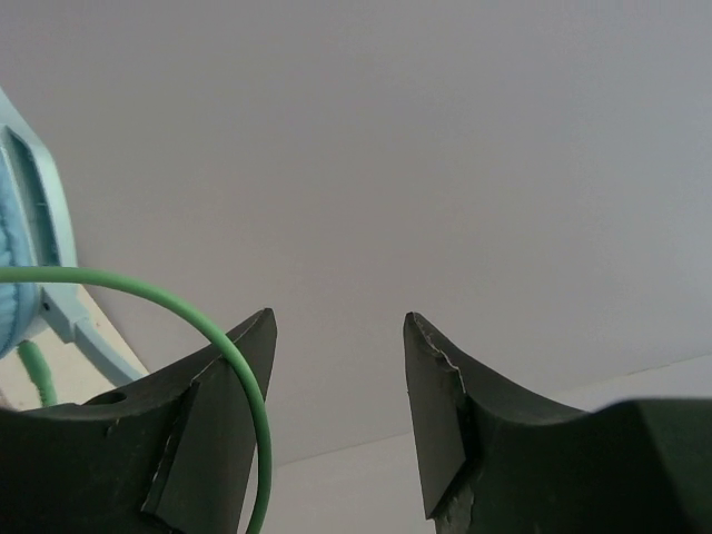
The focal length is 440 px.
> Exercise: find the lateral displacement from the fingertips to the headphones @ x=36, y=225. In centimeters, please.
left: 11.6
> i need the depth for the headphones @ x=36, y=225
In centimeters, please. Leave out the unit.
16.5
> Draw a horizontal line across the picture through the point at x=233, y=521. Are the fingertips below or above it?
above
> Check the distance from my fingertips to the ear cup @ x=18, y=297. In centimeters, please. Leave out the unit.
11.7
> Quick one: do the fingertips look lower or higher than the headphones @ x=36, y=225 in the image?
lower
